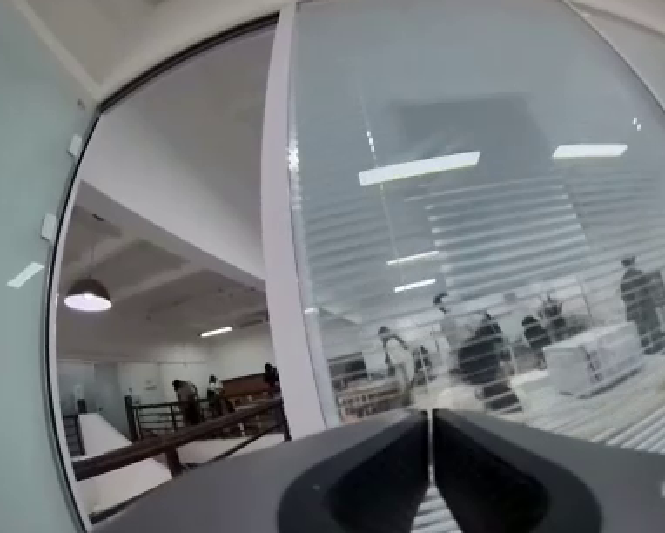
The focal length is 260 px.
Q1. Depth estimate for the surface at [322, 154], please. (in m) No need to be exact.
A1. 0.51

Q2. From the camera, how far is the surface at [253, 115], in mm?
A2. 2556

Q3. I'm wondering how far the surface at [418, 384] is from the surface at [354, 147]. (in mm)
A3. 440

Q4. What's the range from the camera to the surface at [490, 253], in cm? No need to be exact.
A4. 37

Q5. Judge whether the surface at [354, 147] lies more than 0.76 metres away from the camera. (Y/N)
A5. N

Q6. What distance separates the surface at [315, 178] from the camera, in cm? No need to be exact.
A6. 49

